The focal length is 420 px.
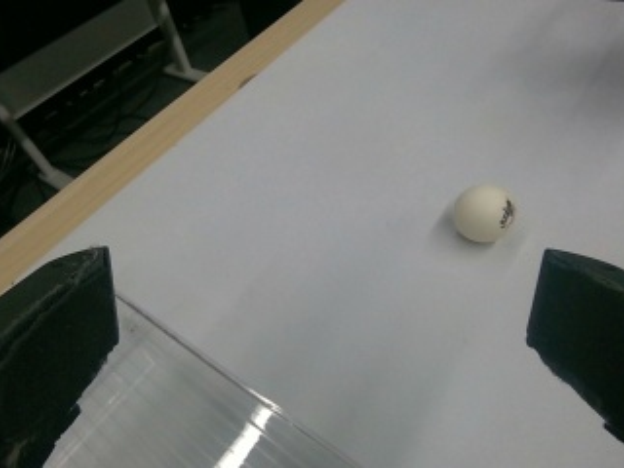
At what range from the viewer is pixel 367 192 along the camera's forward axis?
36.0cm

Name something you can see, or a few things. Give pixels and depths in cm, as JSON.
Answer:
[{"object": "ball", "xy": [484, 213], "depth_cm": 28.5}]

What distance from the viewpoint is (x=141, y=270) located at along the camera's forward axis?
0.342m

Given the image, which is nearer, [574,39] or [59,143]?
[574,39]

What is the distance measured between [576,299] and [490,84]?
41.1 centimetres

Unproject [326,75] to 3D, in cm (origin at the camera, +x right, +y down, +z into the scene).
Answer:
(1.6, -18.0, 48.2)

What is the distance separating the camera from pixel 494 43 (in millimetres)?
470

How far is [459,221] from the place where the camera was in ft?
0.977

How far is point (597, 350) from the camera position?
2.62 inches

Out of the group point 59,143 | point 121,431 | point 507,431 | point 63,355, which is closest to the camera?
point 63,355

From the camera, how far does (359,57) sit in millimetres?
495

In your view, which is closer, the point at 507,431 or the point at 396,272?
the point at 507,431

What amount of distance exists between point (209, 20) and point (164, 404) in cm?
246.6

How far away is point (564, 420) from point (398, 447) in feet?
0.294

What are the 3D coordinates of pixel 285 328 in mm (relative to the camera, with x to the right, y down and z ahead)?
(-18, 65, 291)

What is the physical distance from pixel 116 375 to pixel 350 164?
25.4 centimetres

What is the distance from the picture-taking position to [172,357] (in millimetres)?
288

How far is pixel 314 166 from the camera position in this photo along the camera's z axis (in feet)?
1.278
